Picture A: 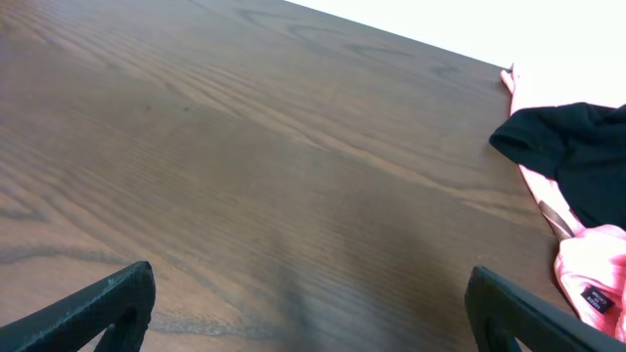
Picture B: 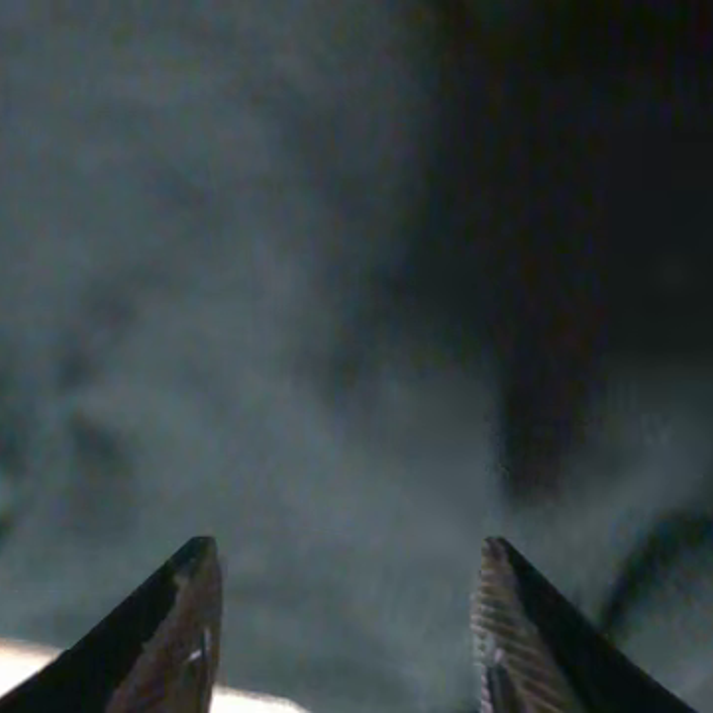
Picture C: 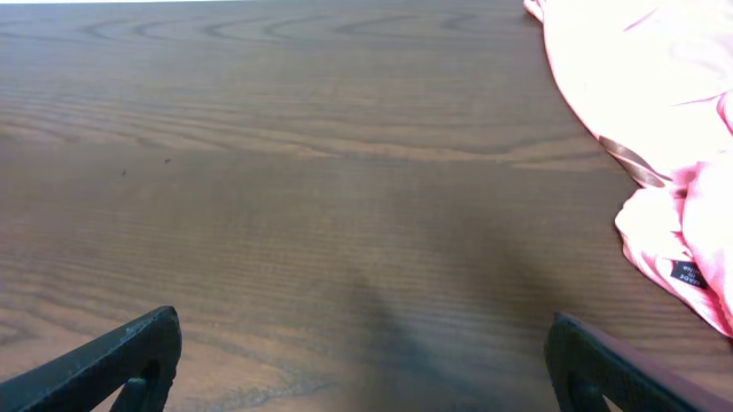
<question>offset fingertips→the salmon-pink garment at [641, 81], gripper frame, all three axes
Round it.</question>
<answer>Right: 10 inches / up: 1 inch / forward: 12 inches</answer>
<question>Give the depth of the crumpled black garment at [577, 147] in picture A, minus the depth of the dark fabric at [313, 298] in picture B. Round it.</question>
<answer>8 inches</answer>
